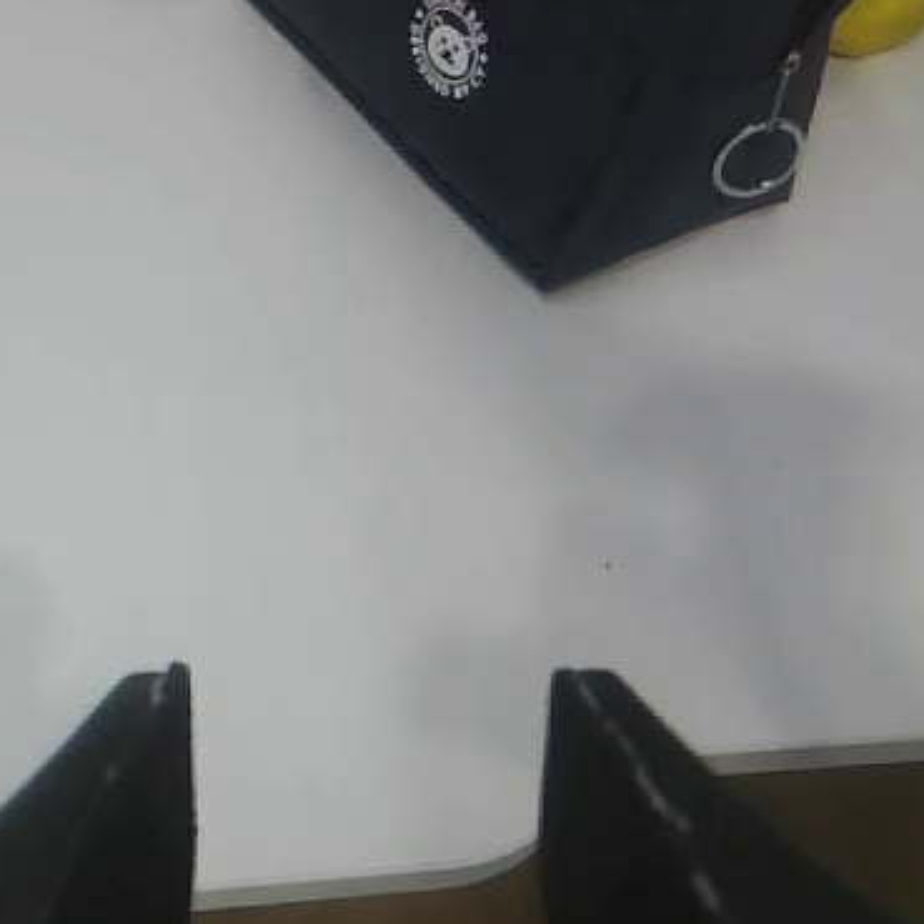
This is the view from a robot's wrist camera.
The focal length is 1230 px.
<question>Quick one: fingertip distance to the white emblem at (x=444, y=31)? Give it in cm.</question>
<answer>About 31.8 cm straight-line.</answer>
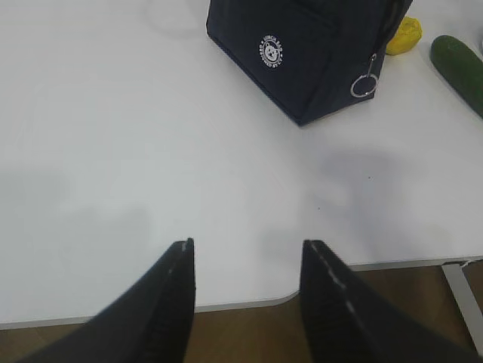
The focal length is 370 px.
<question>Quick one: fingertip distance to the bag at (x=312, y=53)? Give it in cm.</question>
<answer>About 28.2 cm straight-line.</answer>
